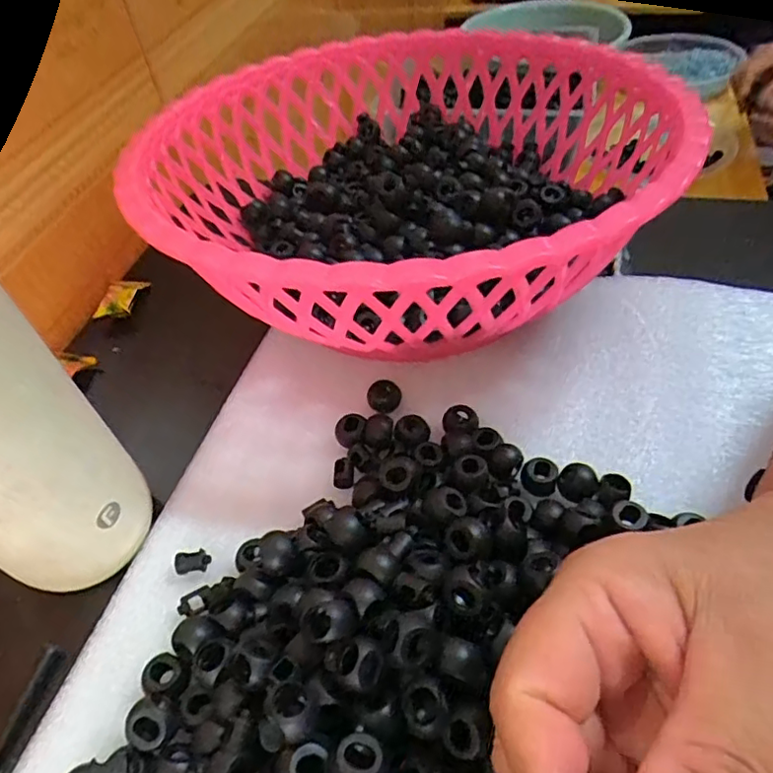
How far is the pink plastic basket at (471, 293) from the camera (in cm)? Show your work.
Edges: (114, 170), (701, 170)
True span ~ 35.6 cm
Span in the image = 701 - 114 = 587 px
Focal length ~ 590 px
Depth = focal length * true span / span in the image = 590 * 35.6 / 587 = 35.8 cm
